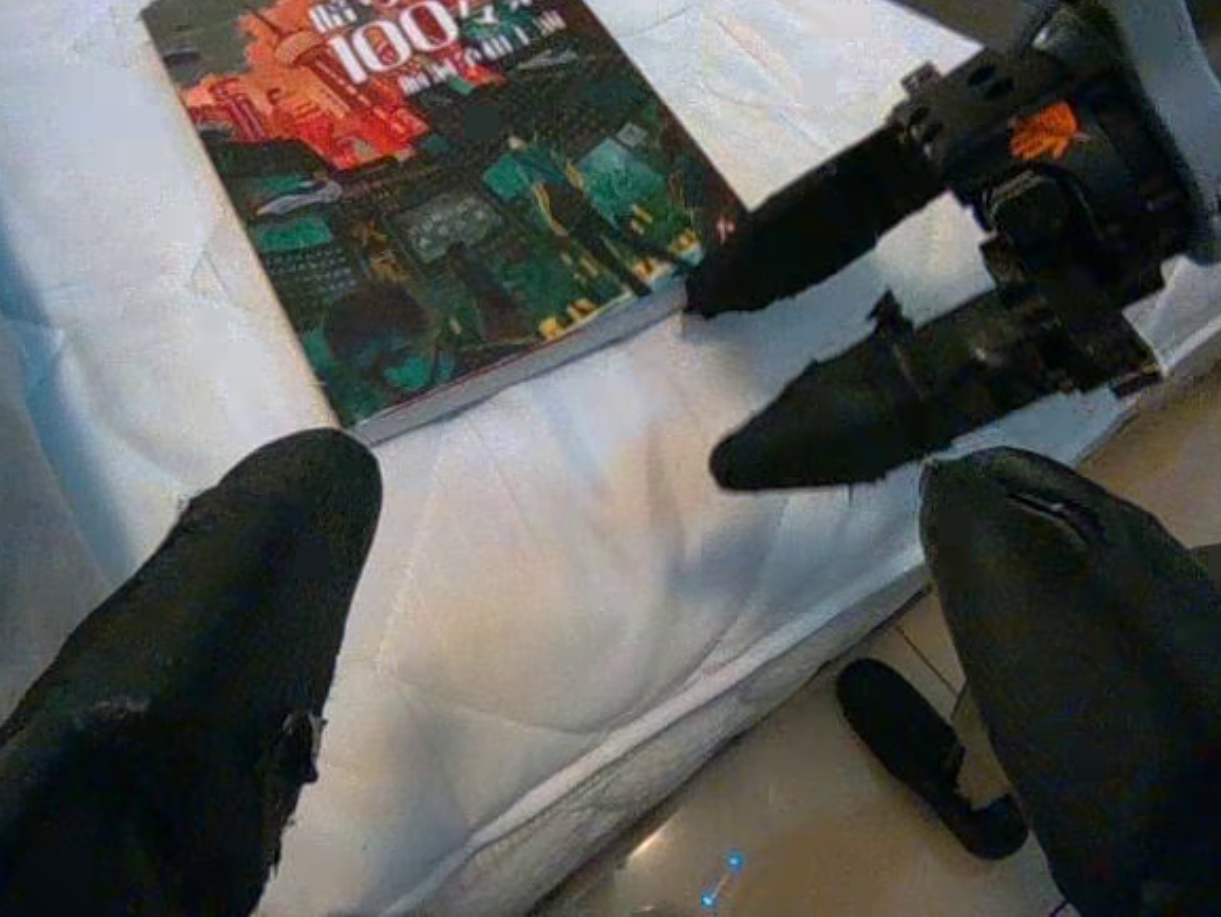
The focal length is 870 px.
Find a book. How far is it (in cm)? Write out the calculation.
Position in the image: (470, 197)
Edges: (250, 237), (624, 54)
Size in pixels = √((624 - 250)² + (237 - 54)²) = 416 px
True size ≈ 14.1 cm
Distance from the camera = focal length × true size / size in pixels = 870 × 14.1 / 416 = 29.5 cm
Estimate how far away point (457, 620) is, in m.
0.240
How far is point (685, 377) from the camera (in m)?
0.267
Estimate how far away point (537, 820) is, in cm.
26.4
